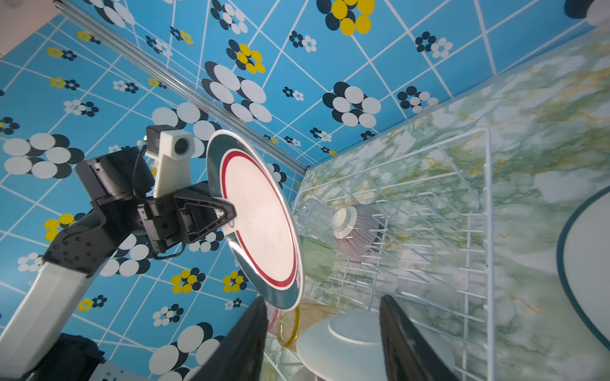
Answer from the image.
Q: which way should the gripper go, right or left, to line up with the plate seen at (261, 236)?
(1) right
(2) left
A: (2)
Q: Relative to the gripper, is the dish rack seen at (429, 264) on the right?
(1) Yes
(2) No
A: (1)
